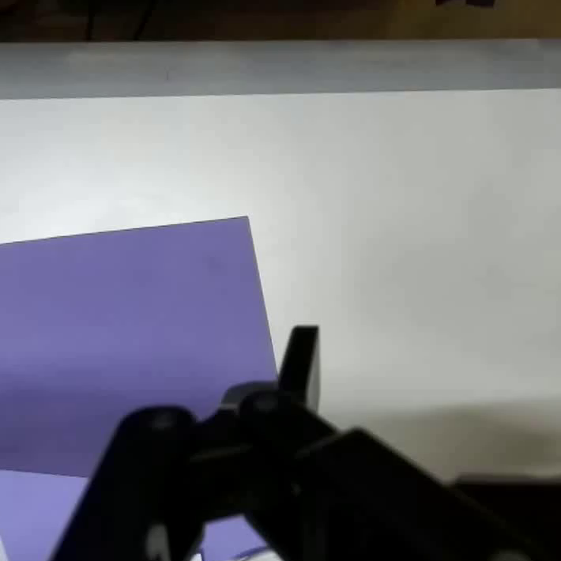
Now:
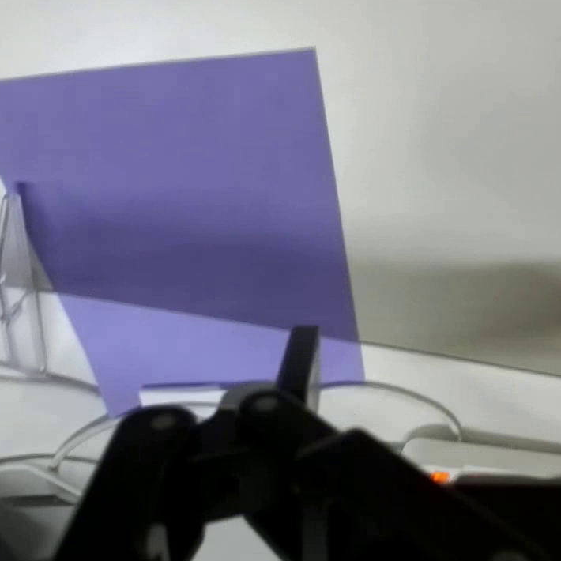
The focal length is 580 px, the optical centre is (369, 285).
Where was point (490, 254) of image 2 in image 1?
[427, 401]
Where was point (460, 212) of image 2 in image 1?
[395, 362]
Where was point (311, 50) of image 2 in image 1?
[244, 219]
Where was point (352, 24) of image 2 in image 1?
[282, 196]
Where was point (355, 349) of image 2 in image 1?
hidden
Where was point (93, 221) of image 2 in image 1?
[17, 389]
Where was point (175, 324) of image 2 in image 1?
hidden
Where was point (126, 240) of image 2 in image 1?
[51, 406]
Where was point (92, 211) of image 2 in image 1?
[16, 378]
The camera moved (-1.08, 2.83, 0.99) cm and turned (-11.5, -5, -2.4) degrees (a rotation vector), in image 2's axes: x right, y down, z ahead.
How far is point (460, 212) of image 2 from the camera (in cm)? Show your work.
Match in image 1: (395, 362)
Lens distortion: small
Corrected for the turn = (395, 362) rotated by (11.5, 5, 2.4) degrees = (445, 247)
Disparity in y = 247 - 212 = 35 px
Pixels from centre = 247 - 285 = -38 px
Depth = (focal length * move down - pixels from centre * move ahead) / disparity = (580 * 2.83 - (-38) * 0.99) / 35 = (1641.4 - (-37.62)) / 35 = 1679.02 / 35 = 48.0 cm
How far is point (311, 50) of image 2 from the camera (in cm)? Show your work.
Match in image 1: (244, 219)
Lens distortion: small
Corrected for the turn = (244, 219) rotated by (11.5, 5, 2.4) degrees = (297, 94)
Disparity in y = 94 - 50 = 44 px
Pixels from centre = 94 - 285 = -191 px
Depth = (focal length * move down - pixels from centre * move ahead) / disparity = (580 * 2.83 - (-191) * 0.99) / 44 = (1641.4 - (-189.09)) / 44 = 1830.49 / 44 = 41.6 cm
